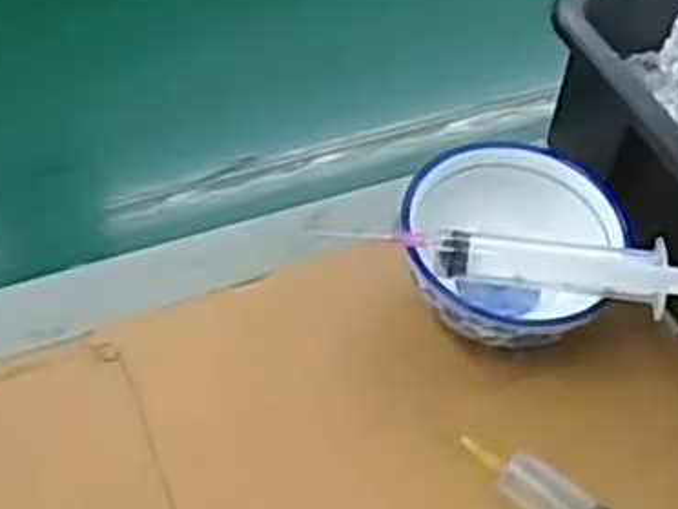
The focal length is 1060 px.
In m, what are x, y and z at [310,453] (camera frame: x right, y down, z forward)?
(-0.012, 0.082, 0.438)

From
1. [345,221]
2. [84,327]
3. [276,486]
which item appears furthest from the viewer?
[345,221]

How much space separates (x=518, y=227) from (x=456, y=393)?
0.277 ft

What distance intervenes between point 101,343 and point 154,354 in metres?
0.024

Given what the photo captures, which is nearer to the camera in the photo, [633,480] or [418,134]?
[633,480]

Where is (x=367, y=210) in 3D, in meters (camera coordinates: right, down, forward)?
(0.014, -0.022, 0.541)

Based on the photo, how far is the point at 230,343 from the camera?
18.37 inches

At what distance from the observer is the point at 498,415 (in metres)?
0.464

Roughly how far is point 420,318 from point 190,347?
0.341 feet

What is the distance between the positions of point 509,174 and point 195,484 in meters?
0.201

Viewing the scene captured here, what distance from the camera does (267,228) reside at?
51.1cm

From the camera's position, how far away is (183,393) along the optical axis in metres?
0.455

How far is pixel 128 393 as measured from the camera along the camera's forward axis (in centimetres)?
45.6

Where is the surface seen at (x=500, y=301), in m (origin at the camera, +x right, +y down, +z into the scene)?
(0.074, 0.022, 0.486)

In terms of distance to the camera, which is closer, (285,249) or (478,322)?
(478,322)

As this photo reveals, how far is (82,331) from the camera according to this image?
48.6 centimetres

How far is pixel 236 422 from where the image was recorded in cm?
44.7

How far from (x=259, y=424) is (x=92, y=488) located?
7.3 cm

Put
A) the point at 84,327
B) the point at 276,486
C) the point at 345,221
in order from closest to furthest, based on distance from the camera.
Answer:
the point at 276,486 → the point at 84,327 → the point at 345,221

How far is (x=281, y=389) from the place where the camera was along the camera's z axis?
0.454 metres

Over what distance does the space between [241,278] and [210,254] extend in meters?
0.018

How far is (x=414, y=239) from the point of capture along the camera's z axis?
1.503 ft

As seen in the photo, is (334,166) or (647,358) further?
(334,166)
